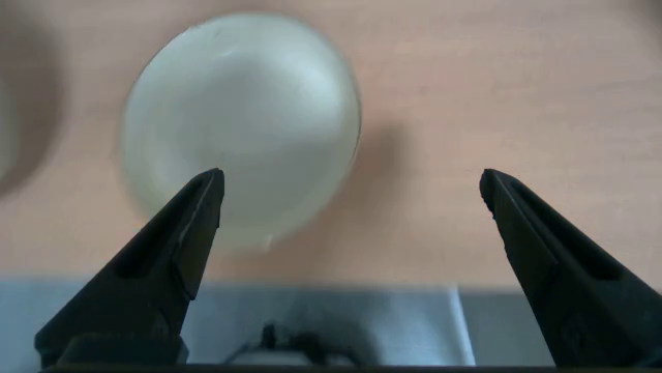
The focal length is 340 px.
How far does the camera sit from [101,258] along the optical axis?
0.705 feet

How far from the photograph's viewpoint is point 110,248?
0.708 ft

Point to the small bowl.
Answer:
(243, 114)

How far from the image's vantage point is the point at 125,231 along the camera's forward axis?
0.714 feet

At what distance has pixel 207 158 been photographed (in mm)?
218
